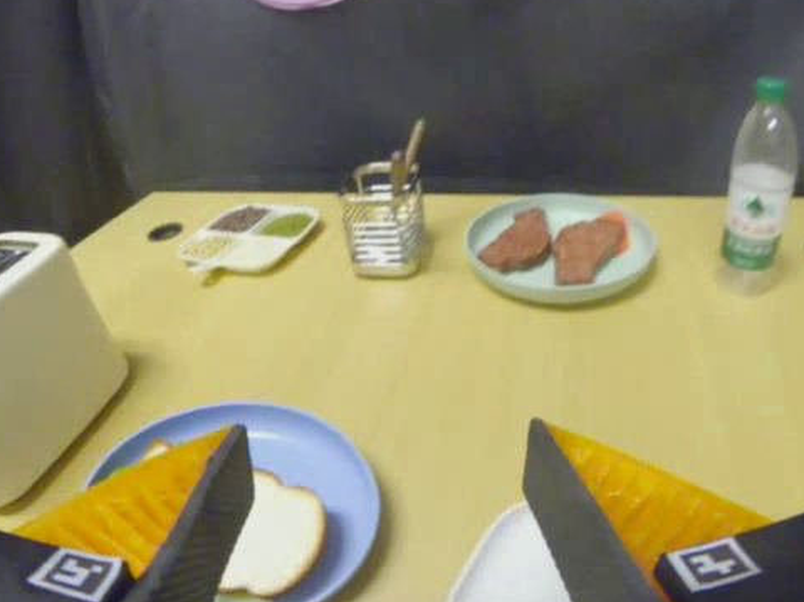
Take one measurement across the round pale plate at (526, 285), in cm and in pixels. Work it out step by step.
Real size ≈ 21.2 cm
Opposite edges: (467, 249), (655, 249)
Size in pixels = 655 − 467 = 188 px
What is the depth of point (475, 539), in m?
0.284
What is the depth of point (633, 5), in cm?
62.3
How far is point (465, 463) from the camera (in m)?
0.349
